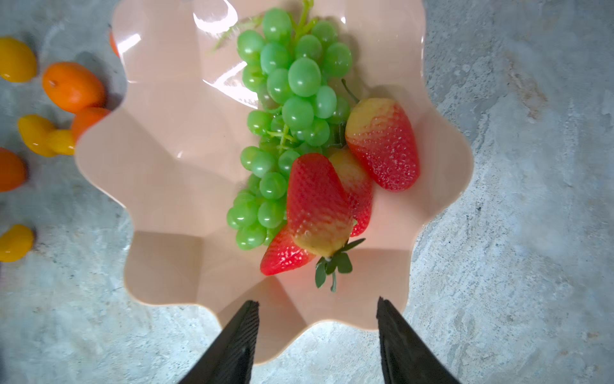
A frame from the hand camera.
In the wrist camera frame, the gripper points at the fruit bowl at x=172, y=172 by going up.
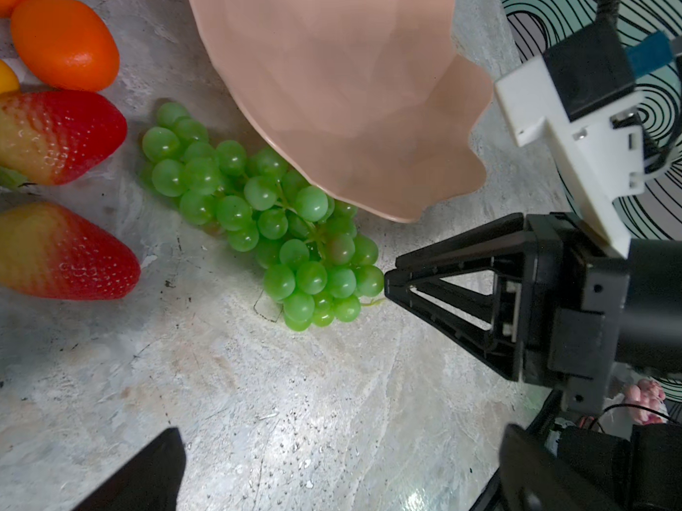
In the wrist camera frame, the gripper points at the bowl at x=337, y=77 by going up.
